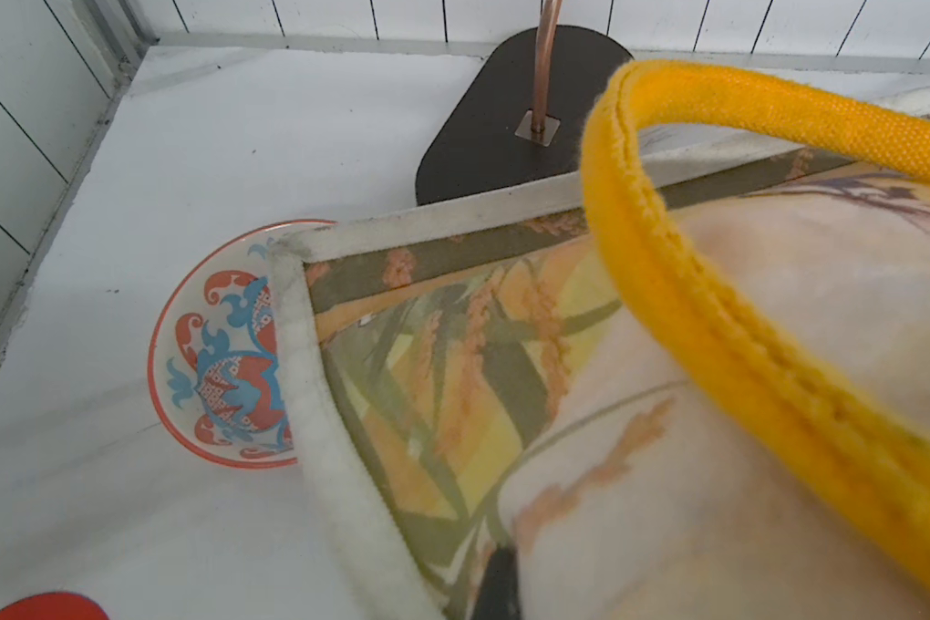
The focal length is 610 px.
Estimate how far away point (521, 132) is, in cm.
41.2
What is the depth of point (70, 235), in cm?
36.9
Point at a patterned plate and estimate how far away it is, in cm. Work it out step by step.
Position in the image: (212, 344)
Edges: (213, 461), (247, 232)
Apparent size = √((247 - 213)² + (461 - 232)²) = 232 px
Actual size ≈ 10.6 cm
Depth = focal length · actual size / apparent size = 610 · 10.6 / 232 = 27.9 cm
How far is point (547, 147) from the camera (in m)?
0.405
